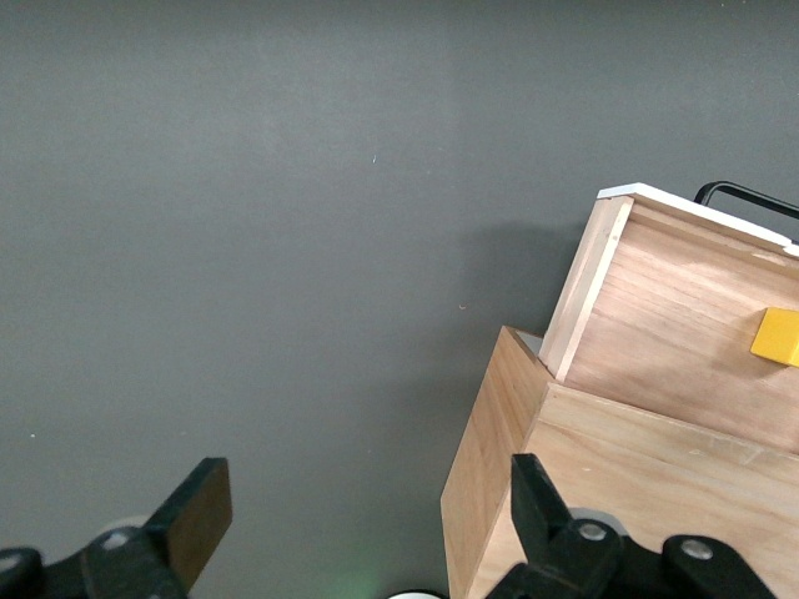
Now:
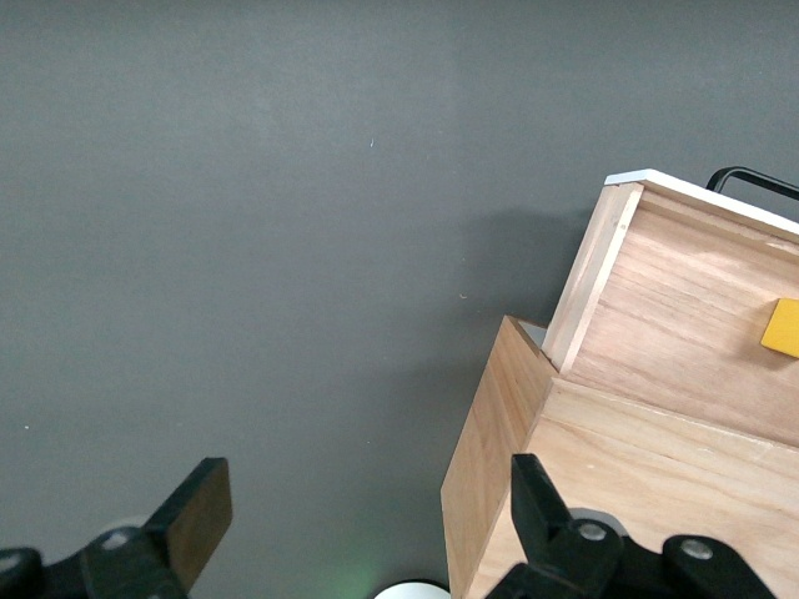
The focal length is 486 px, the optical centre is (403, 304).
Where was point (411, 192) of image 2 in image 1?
[411, 206]
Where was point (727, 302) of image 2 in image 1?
[717, 311]
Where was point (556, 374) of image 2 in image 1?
[552, 380]
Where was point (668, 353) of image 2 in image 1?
[661, 361]
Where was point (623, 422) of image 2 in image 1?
[617, 426]
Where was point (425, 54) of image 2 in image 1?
[425, 74]
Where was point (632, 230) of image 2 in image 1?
[624, 241]
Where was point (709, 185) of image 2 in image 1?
[697, 198]
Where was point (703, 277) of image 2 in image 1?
[694, 287]
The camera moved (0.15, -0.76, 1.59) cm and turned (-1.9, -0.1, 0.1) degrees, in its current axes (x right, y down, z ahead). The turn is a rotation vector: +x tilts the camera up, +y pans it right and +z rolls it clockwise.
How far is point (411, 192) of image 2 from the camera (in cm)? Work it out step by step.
In image 1: (411, 206)
Lens distortion: small
Corrected for the turn = (411, 206) rotated by (1.9, 0.1, -0.1) degrees = (412, 189)
Disparity in y = 189 - 192 = -3 px, too small to triangulate
Depth: about 56.1 cm
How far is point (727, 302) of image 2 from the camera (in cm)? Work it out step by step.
In image 1: (717, 311)
Lens distortion: small
Corrected for the turn = (717, 311) rotated by (1.9, 0.1, -0.1) degrees = (718, 294)
Disparity in x = 718 - 727 = -9 px, too small to triangulate
Depth: about 47.2 cm
